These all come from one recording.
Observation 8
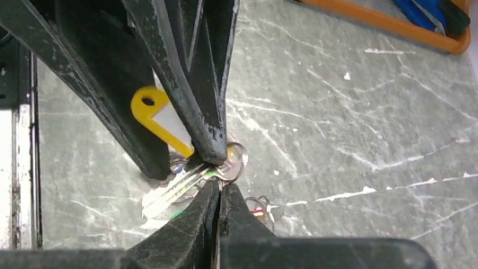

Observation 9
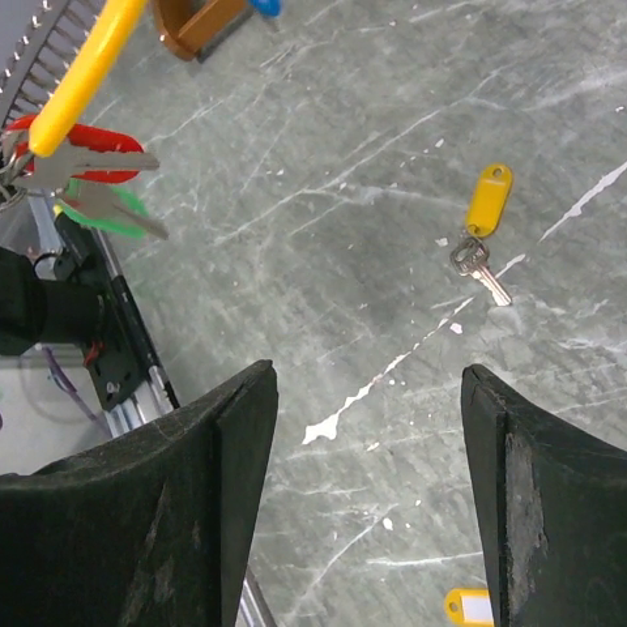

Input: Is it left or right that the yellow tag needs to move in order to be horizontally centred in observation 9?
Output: Left.
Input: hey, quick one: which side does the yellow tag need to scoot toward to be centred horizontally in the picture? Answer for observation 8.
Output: Right.
